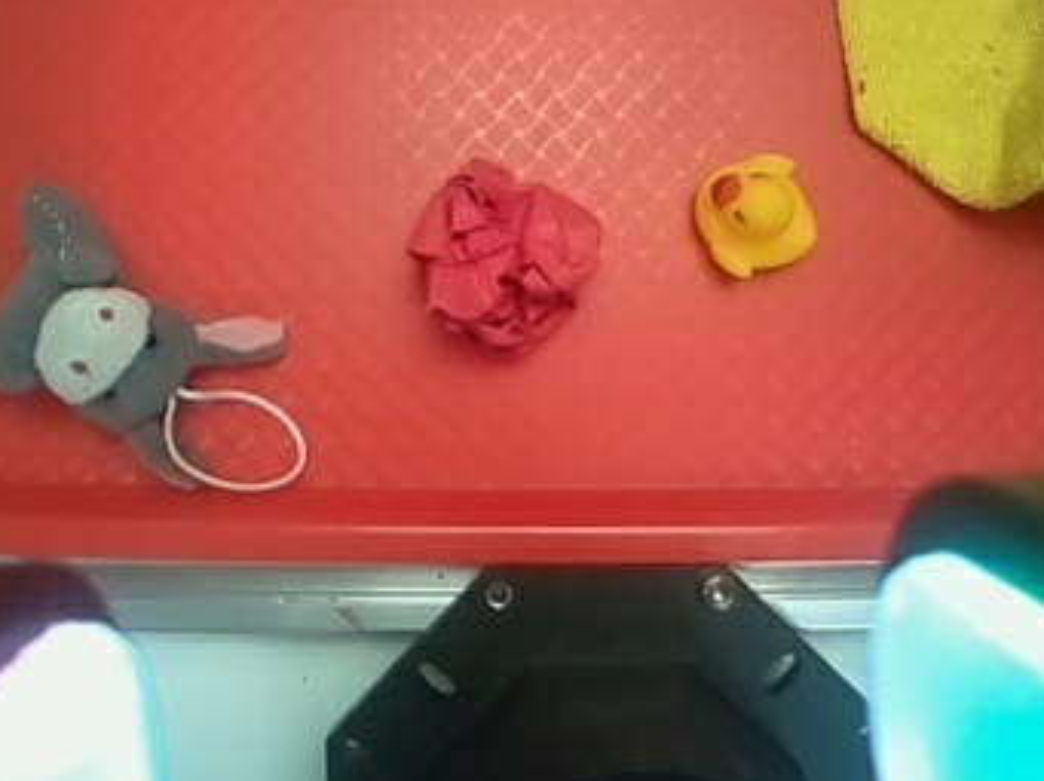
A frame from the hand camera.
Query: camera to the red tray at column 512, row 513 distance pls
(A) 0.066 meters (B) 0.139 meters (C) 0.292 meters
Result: C
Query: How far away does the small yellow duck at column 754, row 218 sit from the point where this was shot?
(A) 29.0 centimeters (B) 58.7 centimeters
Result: A
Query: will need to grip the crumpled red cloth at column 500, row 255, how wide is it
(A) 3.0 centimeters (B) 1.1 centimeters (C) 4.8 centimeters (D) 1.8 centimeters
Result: C
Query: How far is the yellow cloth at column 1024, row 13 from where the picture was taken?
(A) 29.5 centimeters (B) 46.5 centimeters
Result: A
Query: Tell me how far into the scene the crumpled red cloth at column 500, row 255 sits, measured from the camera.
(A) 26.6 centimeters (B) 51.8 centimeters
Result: A
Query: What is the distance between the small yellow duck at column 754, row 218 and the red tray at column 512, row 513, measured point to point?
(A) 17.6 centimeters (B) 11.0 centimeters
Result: B
